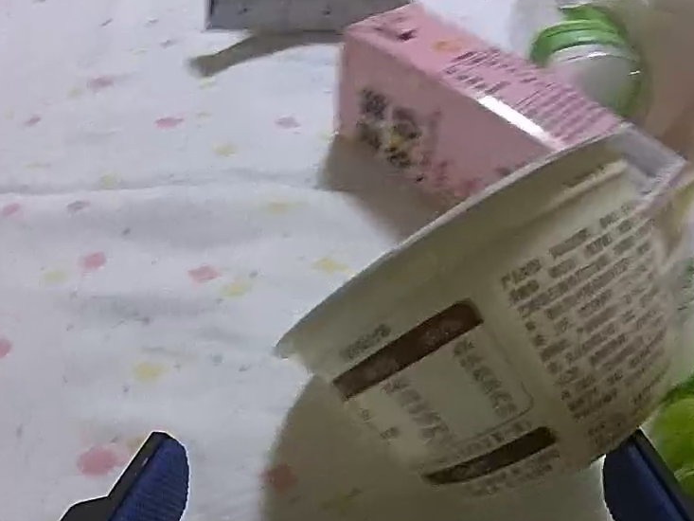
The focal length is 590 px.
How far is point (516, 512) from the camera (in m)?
0.144
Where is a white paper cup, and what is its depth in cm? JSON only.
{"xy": [501, 347], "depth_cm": 9.2}
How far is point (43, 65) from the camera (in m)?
0.250
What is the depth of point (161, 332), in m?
0.166
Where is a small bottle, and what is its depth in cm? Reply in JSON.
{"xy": [575, 39], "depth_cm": 22.0}
